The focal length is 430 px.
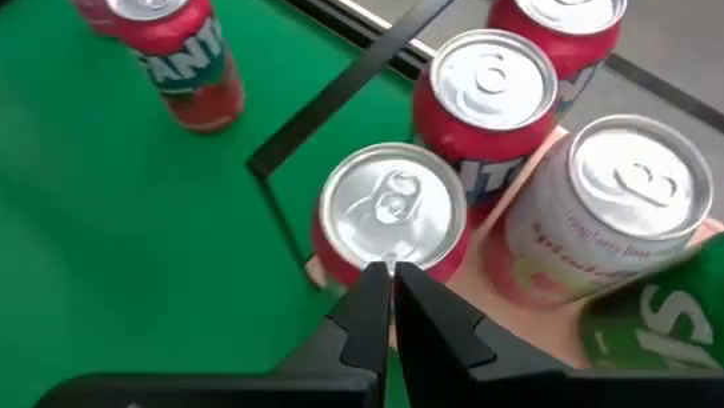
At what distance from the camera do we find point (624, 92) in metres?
1.41

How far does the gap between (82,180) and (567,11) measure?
0.37 metres

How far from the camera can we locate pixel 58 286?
0.32 m

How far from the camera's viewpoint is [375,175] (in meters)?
0.17

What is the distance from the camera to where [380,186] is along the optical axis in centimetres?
16.5

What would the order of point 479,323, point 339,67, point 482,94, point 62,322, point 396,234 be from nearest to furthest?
1. point 479,323
2. point 396,234
3. point 482,94
4. point 62,322
5. point 339,67

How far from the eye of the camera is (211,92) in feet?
1.07

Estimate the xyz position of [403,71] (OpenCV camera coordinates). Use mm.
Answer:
(37, -121, 394)

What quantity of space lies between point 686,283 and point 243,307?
261 mm

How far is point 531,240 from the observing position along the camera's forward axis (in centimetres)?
19.6

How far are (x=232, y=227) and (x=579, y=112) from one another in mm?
1341

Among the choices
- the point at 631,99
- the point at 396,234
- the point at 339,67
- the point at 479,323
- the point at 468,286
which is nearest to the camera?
the point at 479,323

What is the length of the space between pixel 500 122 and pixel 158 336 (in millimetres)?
271

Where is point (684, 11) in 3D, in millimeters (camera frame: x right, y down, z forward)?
(1156, -690, 1547)

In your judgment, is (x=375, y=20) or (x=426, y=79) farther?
(x=375, y=20)

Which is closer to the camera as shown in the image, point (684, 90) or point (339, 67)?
point (339, 67)

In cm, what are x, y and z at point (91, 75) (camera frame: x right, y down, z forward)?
(-25.1, -12.0, 39.6)

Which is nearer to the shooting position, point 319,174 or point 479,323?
point 479,323

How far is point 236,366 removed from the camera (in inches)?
11.65

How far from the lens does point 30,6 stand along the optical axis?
431mm

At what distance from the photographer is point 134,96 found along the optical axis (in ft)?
1.27

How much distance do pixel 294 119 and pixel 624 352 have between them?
0.632ft

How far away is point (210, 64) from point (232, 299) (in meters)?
0.17
